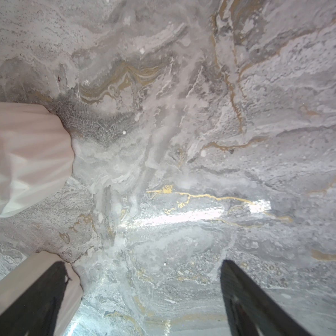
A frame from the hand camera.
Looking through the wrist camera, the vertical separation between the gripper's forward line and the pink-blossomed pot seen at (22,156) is 1.2 inches up.
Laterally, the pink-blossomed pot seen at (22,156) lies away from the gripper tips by 3.5 inches left.
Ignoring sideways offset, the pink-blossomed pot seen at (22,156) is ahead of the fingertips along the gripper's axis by 2.5 inches.
